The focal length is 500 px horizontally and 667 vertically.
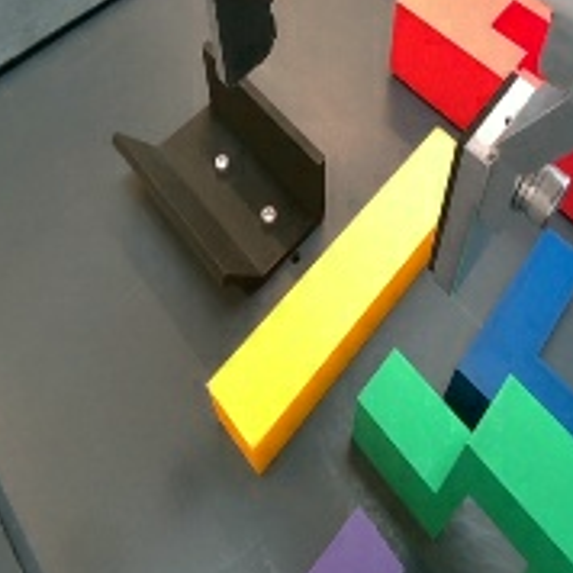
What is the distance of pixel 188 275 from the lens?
340 millimetres

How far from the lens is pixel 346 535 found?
0.24 metres

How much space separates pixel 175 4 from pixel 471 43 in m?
0.27

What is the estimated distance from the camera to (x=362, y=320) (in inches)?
11.28

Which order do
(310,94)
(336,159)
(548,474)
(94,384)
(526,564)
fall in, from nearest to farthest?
(548,474), (526,564), (94,384), (336,159), (310,94)

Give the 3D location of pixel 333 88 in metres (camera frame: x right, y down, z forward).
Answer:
(0.039, -0.122, 0.406)

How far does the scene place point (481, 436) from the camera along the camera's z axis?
0.616 feet

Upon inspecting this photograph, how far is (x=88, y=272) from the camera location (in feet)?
1.13

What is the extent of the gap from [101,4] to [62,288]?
0.744ft

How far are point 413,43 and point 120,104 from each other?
0.24 metres

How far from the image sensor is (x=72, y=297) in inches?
13.31

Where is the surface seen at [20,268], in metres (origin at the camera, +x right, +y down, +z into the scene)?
(-0.180, -0.009, 0.349)

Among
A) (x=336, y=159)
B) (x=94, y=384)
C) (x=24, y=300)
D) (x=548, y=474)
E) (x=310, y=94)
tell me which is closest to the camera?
(x=548, y=474)

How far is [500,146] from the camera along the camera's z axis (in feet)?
0.35

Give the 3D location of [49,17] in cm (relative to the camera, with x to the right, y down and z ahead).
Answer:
(-20.3, -17.4, 43.1)

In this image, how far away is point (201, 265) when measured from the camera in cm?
34.3

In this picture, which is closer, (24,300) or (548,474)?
(548,474)

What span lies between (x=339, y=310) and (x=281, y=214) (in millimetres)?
88

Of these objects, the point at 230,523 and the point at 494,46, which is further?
the point at 494,46

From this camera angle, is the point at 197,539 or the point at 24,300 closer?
the point at 197,539

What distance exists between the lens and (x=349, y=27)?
435mm

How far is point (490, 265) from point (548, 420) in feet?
0.51

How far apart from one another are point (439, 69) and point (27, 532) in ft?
1.14
